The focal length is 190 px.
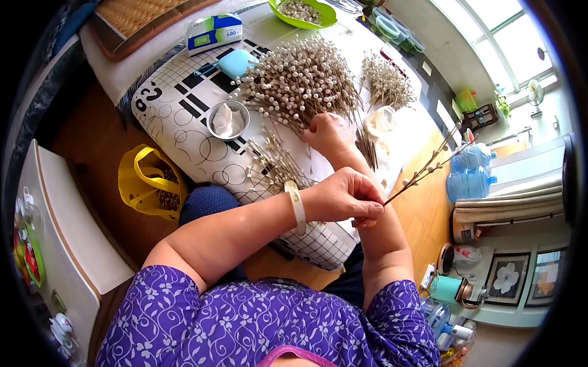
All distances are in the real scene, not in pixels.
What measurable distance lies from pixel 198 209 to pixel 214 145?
141mm

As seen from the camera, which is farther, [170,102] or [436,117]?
[436,117]

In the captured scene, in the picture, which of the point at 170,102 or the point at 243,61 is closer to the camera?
the point at 170,102

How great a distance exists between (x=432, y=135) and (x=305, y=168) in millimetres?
1386

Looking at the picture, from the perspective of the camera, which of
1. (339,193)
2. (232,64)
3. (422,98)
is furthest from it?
(422,98)

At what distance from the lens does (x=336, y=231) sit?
1.294 feet

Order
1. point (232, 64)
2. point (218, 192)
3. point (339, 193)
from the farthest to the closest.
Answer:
1. point (232, 64)
2. point (218, 192)
3. point (339, 193)

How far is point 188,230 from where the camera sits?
0.223 meters

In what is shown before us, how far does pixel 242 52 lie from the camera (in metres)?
0.380

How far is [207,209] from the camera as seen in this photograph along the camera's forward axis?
27.2 cm

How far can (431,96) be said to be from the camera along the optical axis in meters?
1.367

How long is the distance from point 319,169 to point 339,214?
0.184 meters

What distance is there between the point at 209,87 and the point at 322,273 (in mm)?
827

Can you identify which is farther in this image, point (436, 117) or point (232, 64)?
point (436, 117)

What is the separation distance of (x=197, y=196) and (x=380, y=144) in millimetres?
454

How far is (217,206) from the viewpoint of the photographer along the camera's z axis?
280 mm

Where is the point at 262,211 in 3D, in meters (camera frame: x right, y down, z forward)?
(-0.035, 0.038, 0.231)

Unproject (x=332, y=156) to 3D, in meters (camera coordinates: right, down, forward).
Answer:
(0.070, -0.042, 0.311)

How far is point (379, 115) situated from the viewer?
404mm

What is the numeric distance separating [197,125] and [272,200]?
239 millimetres

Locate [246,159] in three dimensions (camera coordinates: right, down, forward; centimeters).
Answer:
(-8.7, -4.1, 35.9)

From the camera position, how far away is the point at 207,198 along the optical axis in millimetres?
279

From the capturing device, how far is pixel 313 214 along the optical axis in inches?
9.15
